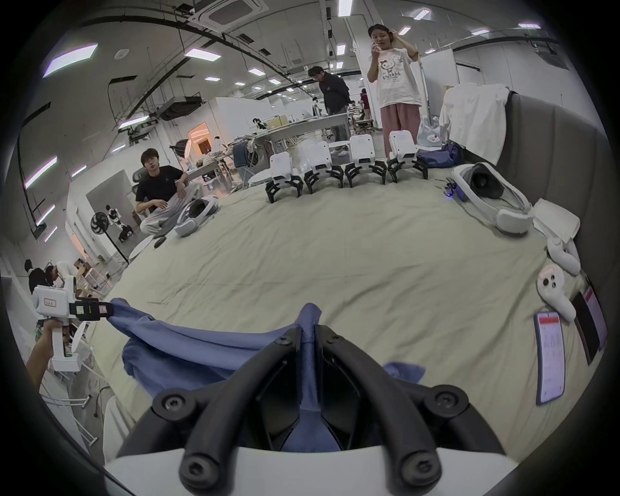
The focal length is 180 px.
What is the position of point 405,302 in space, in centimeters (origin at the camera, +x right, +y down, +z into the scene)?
(15.2, 8.6, 26.0)

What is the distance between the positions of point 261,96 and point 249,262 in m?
8.621

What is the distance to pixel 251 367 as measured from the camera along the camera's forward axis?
0.205 feet

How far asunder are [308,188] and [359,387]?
28.62 inches

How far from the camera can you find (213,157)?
7.256 ft

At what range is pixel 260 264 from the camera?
434 millimetres

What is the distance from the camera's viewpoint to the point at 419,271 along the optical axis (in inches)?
11.56

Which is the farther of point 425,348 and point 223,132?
point 223,132

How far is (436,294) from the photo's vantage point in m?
0.250

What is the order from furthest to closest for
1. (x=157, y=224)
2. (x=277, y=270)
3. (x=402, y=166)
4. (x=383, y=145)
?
(x=383, y=145) > (x=157, y=224) > (x=402, y=166) > (x=277, y=270)

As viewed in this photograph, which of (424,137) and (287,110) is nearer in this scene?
(424,137)

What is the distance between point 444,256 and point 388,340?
20.3cm

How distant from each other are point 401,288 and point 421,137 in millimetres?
1343

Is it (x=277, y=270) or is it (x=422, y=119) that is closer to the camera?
(x=277, y=270)

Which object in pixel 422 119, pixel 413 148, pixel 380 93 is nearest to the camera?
pixel 413 148

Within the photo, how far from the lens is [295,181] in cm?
72.9

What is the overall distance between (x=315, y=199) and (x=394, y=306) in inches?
19.35

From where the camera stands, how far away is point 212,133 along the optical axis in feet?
18.004

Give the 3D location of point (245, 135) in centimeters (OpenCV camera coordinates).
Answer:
(-92.7, -160.9, 218.5)

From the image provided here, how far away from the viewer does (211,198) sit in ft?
3.006

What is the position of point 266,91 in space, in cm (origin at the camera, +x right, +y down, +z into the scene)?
(-183.5, -660.2, 572.8)

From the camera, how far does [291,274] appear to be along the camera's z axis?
0.381 m

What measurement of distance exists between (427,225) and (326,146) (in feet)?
1.671
